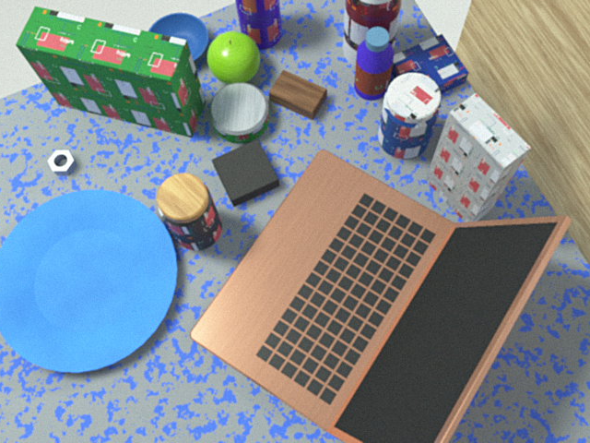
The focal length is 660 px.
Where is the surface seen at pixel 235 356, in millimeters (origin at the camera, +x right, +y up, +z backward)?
(-75, -171, -839)

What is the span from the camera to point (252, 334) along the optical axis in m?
0.848

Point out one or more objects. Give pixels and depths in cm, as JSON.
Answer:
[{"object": "block", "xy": [298, 94], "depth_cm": 95.4}, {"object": "nut", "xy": [58, 159], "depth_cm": 95.2}, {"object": "box", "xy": [114, 70], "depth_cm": 83.7}]

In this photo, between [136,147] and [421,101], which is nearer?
[421,101]

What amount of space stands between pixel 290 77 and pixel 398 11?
177 mm

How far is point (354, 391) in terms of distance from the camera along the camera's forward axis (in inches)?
31.99

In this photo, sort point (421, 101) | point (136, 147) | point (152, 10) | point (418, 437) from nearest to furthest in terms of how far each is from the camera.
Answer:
point (418, 437)
point (421, 101)
point (136, 147)
point (152, 10)

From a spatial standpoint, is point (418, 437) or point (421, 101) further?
point (421, 101)

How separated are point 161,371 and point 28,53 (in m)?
0.447

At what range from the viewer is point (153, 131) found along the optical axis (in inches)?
38.20

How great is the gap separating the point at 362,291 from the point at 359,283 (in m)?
0.011

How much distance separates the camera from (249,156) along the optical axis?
923mm

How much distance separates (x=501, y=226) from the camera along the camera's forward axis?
0.795m

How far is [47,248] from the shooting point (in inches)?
35.73

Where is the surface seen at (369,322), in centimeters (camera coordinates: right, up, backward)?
(9.5, -12.9, -84.8)

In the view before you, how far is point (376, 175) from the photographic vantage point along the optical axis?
932mm

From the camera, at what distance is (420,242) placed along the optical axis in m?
0.882

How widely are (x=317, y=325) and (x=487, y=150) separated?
0.302 metres
